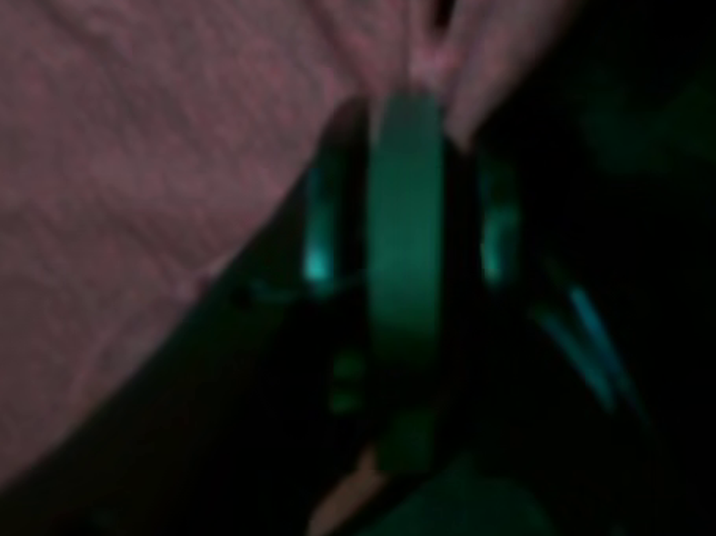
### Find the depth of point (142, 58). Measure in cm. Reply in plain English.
Point (142, 58) appears at a camera distance of 18.3 cm.

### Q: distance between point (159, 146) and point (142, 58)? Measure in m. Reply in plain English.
The segment joining point (159, 146) and point (142, 58) has a length of 0.019 m.

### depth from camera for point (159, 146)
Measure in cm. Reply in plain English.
Point (159, 146) is at a depth of 18.1 cm.

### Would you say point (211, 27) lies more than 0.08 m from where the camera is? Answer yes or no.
yes

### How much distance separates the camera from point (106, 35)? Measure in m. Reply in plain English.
In camera coordinates, point (106, 35) has a depth of 0.189 m.

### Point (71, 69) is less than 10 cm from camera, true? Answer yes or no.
no

